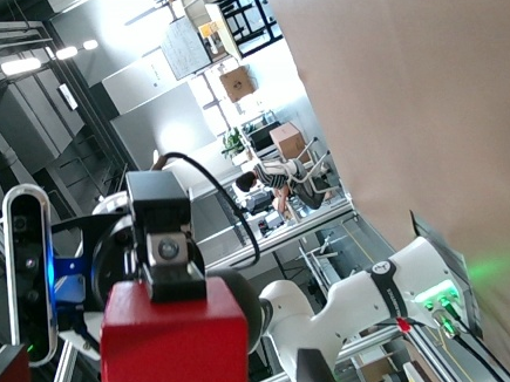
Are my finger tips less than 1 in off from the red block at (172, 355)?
yes
